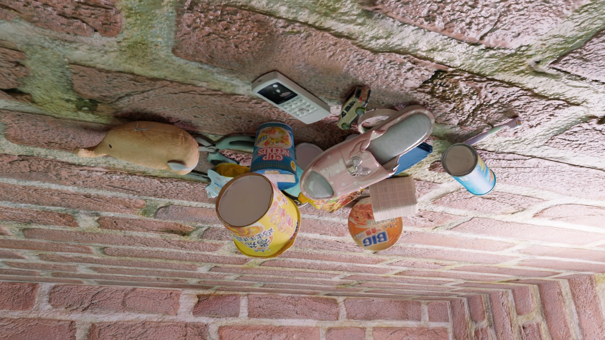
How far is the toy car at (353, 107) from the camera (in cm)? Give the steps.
Edges: (365, 85), (342, 129)
Actual span parallel to the image plane ≈ 8.5 cm
Span in pixels = sqrt((365 - 342)^2 + (129 - 85)^2) = 50 px
Focal length ≈ 430 px
Distance from the camera = focal length * actual span / span in pixels = 430 * 8.5 / 50 = 73.1 cm
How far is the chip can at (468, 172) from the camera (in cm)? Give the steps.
Edges: (446, 149), (492, 189)
Actual span parallel to the image plane ≈ 13.1 cm
Span in pixels = sqrt((492 - 446)^2 + (189 - 149)^2) = 61 px
Distance from the camera = focal length * actual span / span in pixels = 430 * 13.1 / 61 = 92.3 cm
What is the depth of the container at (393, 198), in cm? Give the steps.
Edges: (370, 201), (416, 193)
Actual span parallel to the image plane ≈ 11.5 cm
Span in pixels = sqrt((416 - 370)^2 + (201 - 193)^2) = 47 px
Distance from the camera = focal length * actual span / span in pixels = 430 * 11.5 / 47 = 105.2 cm
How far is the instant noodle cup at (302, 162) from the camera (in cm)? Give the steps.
Edges: (313, 144), (296, 204)
Actual span parallel to the image plane ≈ 13.3 cm
Span in pixels = sqrt((313 - 296)^2 + (204 - 144)^2) = 62 px
Distance from the camera = focal length * actual span / span in pixels = 430 * 13.3 / 62 = 92.2 cm
